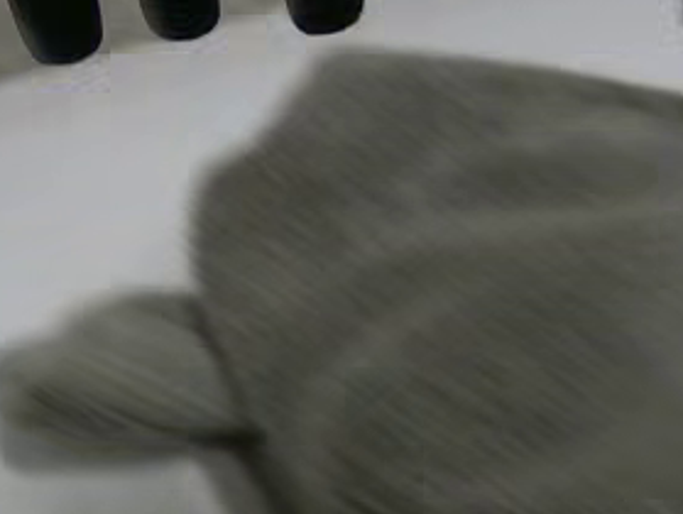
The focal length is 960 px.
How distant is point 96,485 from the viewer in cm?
28.5

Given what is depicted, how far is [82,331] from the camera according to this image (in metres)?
0.28

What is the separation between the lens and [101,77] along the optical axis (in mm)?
719

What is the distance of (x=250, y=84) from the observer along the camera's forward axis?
0.67m

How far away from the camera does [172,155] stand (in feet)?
1.76

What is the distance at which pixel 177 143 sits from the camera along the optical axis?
55.9 cm

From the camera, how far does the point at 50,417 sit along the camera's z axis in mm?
275

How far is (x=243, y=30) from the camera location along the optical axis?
813mm
